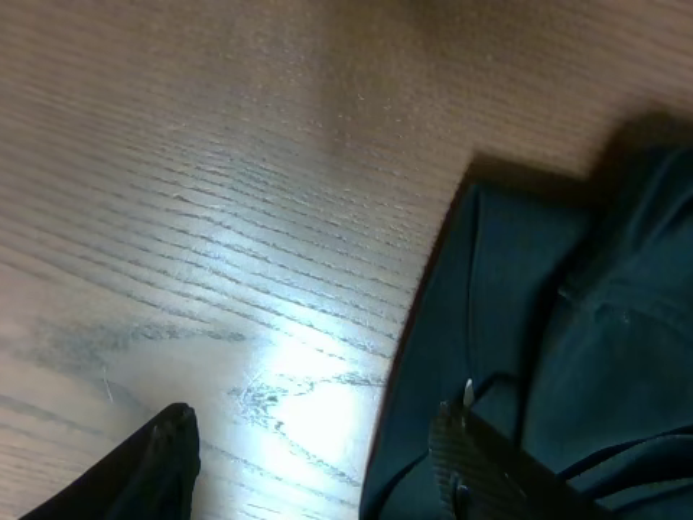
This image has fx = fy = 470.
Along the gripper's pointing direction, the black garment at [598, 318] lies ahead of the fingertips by 9.0 cm.
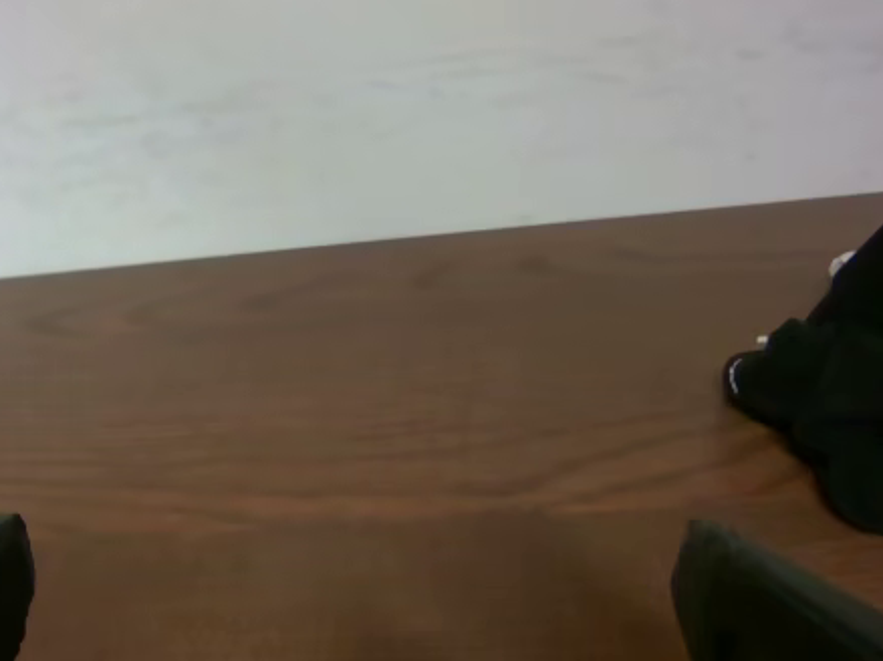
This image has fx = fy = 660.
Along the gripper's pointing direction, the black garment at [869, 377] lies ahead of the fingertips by 19.3 cm.
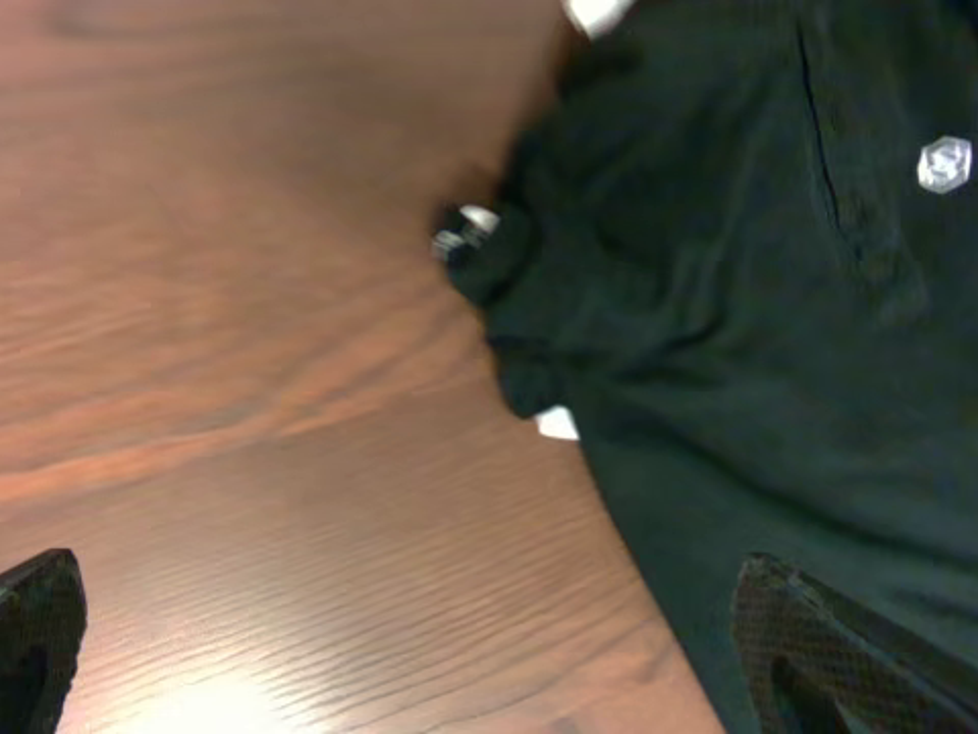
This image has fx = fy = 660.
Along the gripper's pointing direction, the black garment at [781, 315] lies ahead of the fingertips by 27.4 cm.
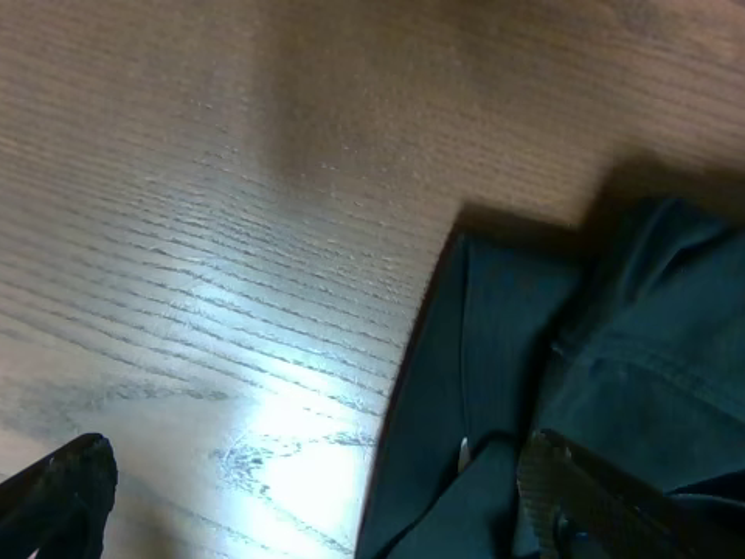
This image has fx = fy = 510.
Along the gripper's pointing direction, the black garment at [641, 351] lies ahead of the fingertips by 8.3 cm.
